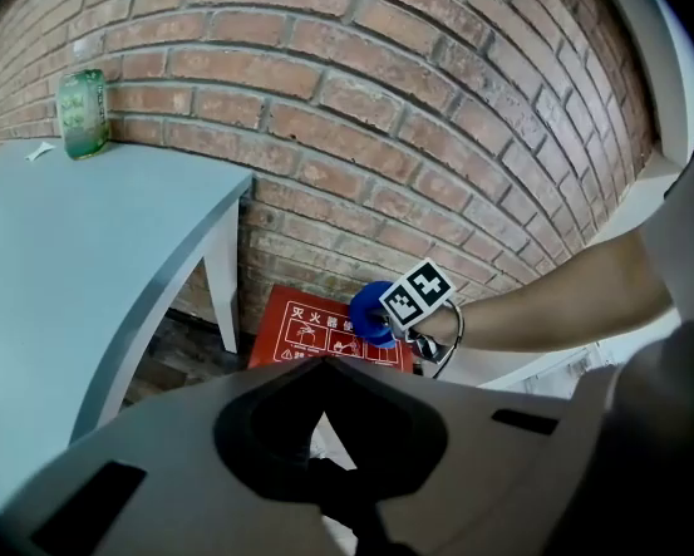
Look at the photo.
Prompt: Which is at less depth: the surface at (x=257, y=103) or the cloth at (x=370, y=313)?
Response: the surface at (x=257, y=103)

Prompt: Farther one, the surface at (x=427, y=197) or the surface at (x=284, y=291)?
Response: the surface at (x=284, y=291)

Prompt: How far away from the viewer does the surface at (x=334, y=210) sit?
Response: 12.7 in

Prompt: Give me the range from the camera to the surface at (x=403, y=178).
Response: 11.1 in

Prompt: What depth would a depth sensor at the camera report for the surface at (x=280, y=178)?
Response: 10.8 in

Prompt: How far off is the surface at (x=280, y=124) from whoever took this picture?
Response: 8.4 in

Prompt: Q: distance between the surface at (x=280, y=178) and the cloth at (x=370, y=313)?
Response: 12.1 in

